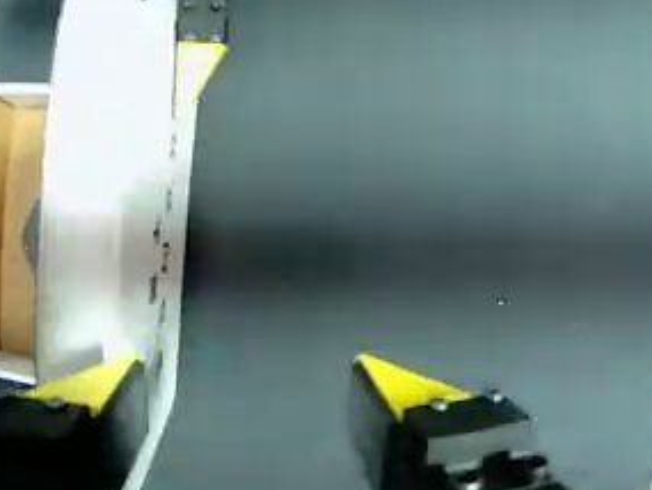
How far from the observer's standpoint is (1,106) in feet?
0.88

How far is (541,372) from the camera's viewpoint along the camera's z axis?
0.37 m

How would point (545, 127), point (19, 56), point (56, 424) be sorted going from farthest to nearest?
point (545, 127)
point (19, 56)
point (56, 424)

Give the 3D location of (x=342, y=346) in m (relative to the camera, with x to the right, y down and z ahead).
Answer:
(0.013, 0.073, 0.341)

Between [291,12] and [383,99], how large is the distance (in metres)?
0.09

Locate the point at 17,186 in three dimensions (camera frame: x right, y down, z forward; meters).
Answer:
(-0.220, -0.037, 0.291)

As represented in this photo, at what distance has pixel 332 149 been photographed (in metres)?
0.33

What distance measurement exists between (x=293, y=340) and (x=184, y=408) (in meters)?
0.09

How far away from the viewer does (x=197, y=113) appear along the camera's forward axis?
1.028 ft

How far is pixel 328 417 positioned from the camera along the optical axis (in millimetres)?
342

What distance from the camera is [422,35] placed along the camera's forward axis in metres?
0.34

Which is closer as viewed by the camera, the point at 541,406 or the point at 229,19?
the point at 229,19

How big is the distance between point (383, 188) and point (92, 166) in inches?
9.64

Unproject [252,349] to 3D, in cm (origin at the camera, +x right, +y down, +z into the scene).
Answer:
(-4.9, 7.4, 33.0)

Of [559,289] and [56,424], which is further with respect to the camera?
[559,289]

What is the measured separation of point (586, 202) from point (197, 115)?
1.077 feet

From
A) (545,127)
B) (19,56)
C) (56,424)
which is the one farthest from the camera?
(545,127)

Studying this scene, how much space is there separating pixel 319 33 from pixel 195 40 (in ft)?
0.53

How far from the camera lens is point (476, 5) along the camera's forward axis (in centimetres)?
34.8

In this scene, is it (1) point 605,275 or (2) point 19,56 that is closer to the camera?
(2) point 19,56

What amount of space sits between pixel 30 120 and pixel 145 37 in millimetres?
206

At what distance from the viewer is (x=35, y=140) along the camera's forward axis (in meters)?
0.29

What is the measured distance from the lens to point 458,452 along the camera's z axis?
73mm
